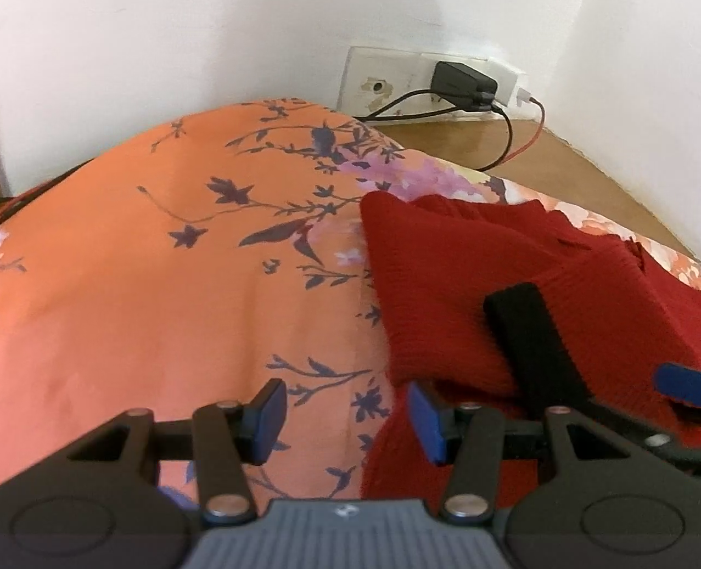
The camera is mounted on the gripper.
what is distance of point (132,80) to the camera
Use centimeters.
The camera is 25.2 centimetres from point (132,80).
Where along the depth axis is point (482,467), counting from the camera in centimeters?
Depth: 7.1 centimetres.
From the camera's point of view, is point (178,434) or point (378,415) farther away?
Looks like point (378,415).
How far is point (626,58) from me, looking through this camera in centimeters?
The depth is 44.6 centimetres.
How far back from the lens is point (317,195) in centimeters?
Close to 30.5 centimetres.
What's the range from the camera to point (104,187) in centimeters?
Point (104,187) sits about 24.3 centimetres away.
